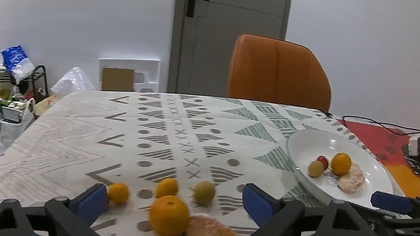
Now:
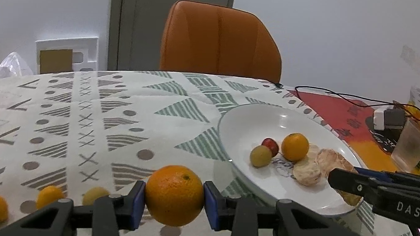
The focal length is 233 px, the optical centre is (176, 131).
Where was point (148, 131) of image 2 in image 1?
[232, 145]
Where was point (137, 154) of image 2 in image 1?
[228, 161]
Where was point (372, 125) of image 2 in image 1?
[407, 151]
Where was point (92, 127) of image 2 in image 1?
[188, 139]
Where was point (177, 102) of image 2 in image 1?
[251, 125]
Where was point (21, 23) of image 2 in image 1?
[84, 40]
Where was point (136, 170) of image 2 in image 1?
[228, 172]
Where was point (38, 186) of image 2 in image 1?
[153, 179]
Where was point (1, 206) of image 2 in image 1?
[125, 191]
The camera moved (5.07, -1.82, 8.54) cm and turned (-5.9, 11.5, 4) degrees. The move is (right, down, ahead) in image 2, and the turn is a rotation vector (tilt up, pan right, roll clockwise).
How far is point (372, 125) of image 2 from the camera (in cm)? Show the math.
In image 1: (407, 151)
Lens distortion: too large to triangulate
Estimated depth ≈ 48.0 cm
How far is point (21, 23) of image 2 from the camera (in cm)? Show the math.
In image 1: (84, 40)
Lens distortion: too large to triangulate
Estimated depth ≈ 120.8 cm
